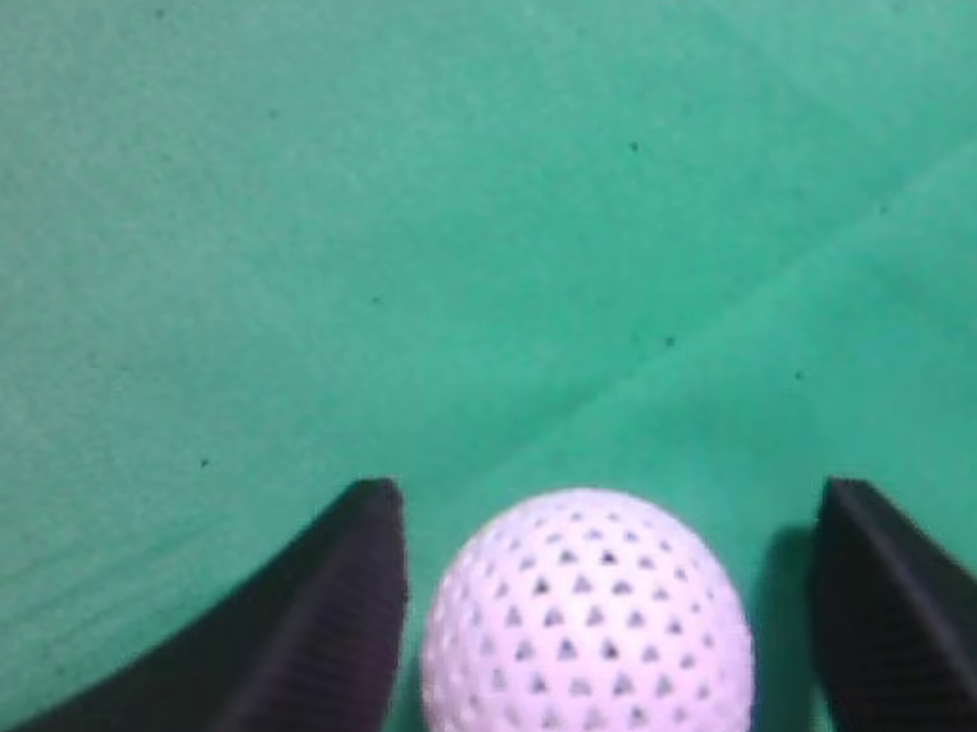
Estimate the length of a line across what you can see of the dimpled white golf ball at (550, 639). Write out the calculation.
Physical size ~ 3.7 cm
Endpoints: (425, 639), (751, 639)
Size in pixels = 751 - 425 = 326 px
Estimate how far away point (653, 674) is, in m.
0.095
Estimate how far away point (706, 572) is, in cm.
10.6
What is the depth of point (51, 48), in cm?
13.4
